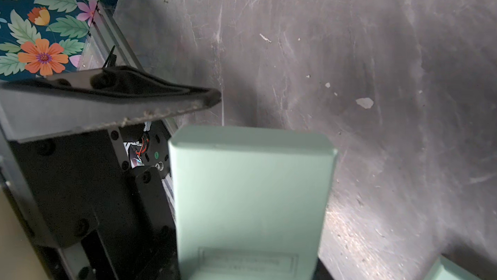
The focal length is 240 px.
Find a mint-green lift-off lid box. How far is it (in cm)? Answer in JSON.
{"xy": [251, 176], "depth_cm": 8.0}
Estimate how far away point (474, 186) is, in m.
0.161
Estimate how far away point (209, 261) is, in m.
0.091
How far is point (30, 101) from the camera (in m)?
0.086
